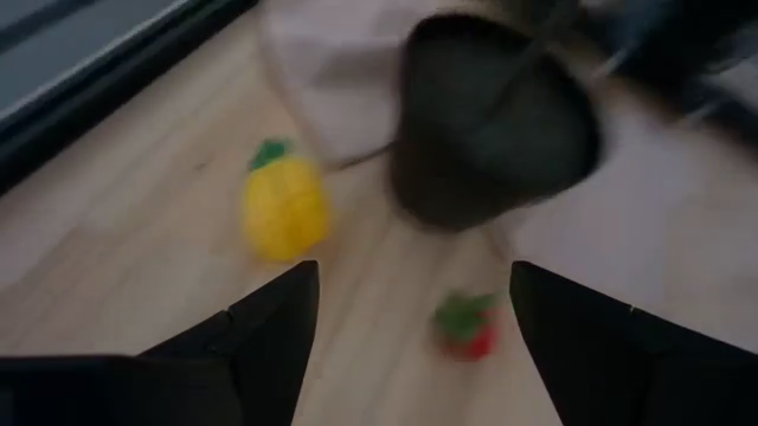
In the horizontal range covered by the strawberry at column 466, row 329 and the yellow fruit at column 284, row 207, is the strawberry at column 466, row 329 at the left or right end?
right

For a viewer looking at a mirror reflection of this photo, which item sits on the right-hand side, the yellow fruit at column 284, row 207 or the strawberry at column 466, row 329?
the yellow fruit

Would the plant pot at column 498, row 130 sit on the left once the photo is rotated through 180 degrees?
yes

